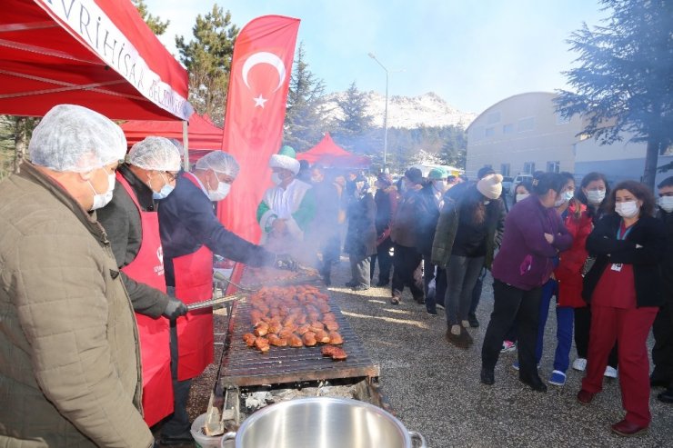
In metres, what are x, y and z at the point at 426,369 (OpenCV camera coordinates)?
(1.07, 1.72, 4.83)

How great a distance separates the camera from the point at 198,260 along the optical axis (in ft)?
10.9

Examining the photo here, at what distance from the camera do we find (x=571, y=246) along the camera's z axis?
4457mm

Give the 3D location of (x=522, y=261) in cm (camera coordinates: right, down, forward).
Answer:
(186, 37, 410)

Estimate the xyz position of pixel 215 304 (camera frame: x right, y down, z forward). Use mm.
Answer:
(-833, 555, 2807)

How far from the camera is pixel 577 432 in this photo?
3.62 m

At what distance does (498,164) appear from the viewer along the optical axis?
41906 mm

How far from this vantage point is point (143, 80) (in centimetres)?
361

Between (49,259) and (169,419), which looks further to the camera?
(169,419)

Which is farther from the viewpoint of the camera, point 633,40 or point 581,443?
point 633,40

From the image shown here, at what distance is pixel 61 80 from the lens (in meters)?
4.16

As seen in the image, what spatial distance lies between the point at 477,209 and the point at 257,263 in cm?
306

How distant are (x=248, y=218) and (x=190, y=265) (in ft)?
9.45

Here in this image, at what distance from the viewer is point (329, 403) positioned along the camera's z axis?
6.08 ft

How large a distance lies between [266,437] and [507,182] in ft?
101

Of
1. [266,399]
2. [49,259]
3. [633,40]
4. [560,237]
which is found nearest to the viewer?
[49,259]

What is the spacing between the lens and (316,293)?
4020 mm

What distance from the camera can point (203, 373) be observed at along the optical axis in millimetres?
4629

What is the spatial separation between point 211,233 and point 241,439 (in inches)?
74.4

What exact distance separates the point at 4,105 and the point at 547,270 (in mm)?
6247

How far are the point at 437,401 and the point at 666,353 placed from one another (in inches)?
99.0

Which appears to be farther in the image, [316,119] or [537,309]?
[316,119]

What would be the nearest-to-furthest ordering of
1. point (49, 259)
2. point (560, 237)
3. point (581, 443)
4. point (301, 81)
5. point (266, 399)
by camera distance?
1. point (49, 259)
2. point (266, 399)
3. point (581, 443)
4. point (560, 237)
5. point (301, 81)
